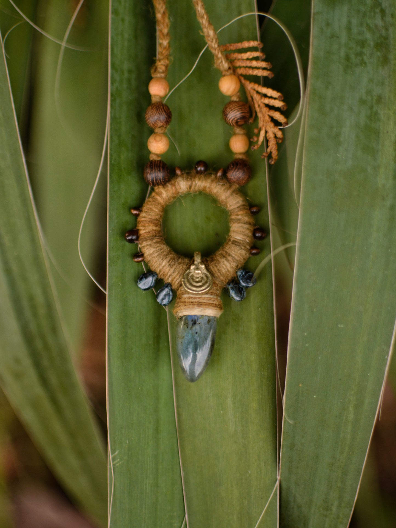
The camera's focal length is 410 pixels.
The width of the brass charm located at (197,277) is 1.0 cm.
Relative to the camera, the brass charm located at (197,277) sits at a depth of 15.1 cm.
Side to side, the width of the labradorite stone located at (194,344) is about 1.3 cm.
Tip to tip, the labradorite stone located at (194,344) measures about 2.4 cm.
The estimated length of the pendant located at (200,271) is 7.8 cm.
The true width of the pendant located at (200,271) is 4.0 cm.
